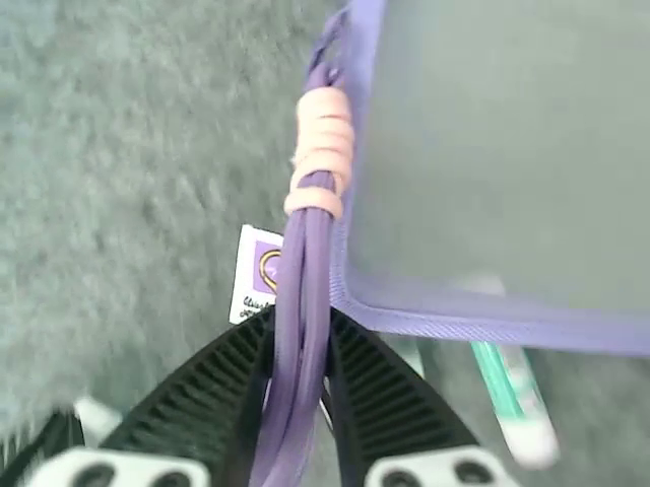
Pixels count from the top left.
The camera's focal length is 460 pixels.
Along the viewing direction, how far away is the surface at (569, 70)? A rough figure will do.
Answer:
Depth: 0.17 metres.
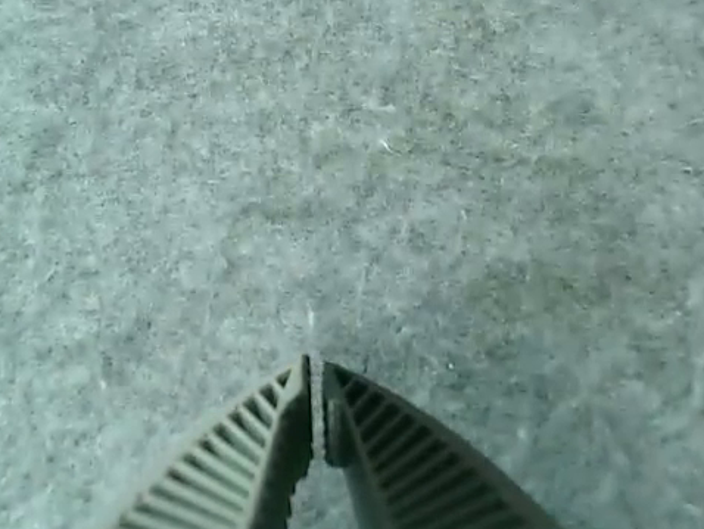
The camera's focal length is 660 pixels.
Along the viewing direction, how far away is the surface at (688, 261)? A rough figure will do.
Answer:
Depth: 0.17 metres.
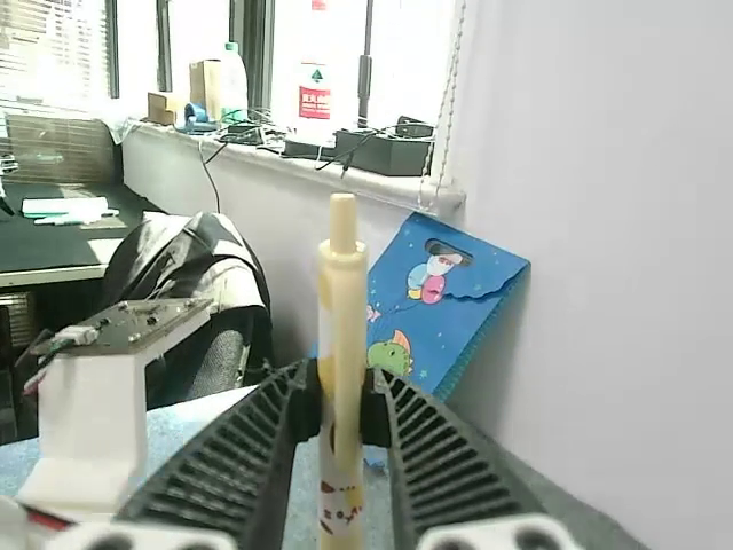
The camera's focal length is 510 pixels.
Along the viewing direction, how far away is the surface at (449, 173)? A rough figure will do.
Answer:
Depth: 0.58 metres.
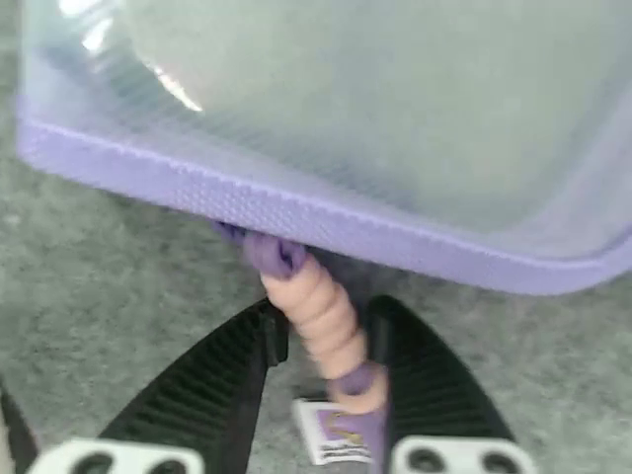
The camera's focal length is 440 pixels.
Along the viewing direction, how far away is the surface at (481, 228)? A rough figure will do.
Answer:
Depth: 0.11 metres.
